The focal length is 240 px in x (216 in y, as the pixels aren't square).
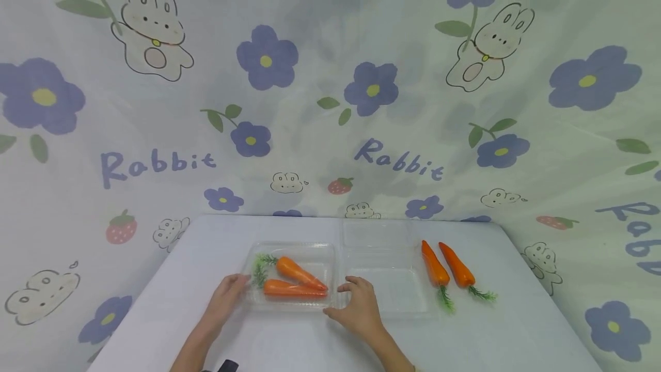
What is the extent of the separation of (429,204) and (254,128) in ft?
1.82

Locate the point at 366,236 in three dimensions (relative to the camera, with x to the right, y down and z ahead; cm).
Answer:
(7.5, 17.2, 72.7)

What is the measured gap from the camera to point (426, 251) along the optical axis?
68.4 centimetres

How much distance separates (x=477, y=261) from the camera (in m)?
0.65

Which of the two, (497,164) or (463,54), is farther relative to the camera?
(497,164)

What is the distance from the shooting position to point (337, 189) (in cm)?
71.4

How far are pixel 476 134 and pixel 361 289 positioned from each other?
0.46 m

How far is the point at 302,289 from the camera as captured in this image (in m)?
0.57

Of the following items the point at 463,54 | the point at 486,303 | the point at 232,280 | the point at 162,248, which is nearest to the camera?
the point at 463,54

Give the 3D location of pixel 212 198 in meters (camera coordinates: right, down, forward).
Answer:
(-0.404, 0.044, 0.753)

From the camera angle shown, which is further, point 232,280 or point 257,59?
point 232,280

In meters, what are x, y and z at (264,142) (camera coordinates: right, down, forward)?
(-0.188, -0.118, 0.594)

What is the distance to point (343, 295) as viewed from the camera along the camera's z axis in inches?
20.35

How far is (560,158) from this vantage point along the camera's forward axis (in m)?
0.58

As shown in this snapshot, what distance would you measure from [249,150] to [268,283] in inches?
14.35

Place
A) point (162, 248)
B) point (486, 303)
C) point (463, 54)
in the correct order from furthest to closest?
1. point (162, 248)
2. point (486, 303)
3. point (463, 54)

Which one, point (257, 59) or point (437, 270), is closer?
point (257, 59)

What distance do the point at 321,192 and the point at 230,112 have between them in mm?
334

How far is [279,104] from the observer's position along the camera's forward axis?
0.53 m

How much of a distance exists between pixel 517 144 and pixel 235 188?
2.491 feet

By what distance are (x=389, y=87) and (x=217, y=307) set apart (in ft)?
1.92

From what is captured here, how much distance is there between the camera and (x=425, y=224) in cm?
79.1

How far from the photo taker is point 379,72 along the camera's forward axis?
48.2cm
